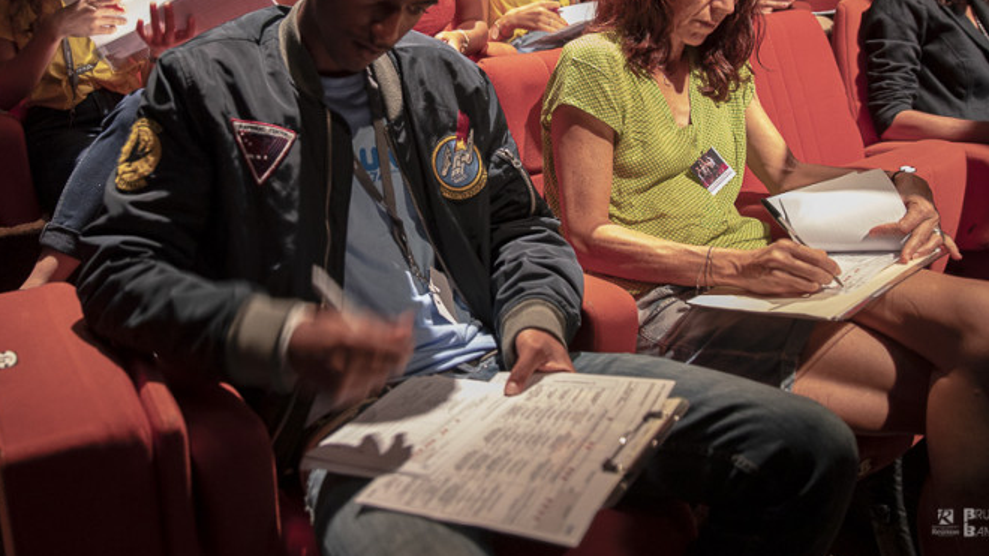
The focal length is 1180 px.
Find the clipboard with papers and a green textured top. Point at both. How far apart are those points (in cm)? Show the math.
Clipboard with papers: pixel (502, 450), depth ~ 106.7 cm
Green textured top: pixel (655, 147), depth ~ 149.4 cm
Difference in the image plane ~ 35.9 cm
Depth difference = 149.4 - 106.7 = 42.7 cm
Distance = sqrt(difference in the image plane**2 + depth difference**2) = sqrt(35.9**2 + 42.7**2) = 55.8 cm
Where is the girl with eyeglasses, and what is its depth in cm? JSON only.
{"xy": [32, 5], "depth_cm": 182.0}
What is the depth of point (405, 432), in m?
1.104
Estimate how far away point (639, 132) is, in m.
1.494
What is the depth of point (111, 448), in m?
1.037
